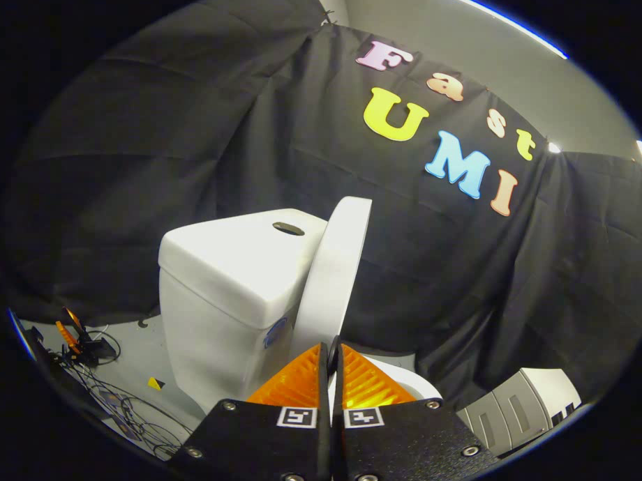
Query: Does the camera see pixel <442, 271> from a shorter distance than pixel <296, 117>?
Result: nope
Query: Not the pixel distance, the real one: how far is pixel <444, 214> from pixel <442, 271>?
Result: 33.3 cm
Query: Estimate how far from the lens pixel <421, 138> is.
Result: 94.5 cm
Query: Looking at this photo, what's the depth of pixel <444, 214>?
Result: 99.5 cm
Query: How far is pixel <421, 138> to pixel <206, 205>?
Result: 107.0 cm
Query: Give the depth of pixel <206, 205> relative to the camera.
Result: 91.8 cm
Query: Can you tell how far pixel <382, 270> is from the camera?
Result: 103.6 cm
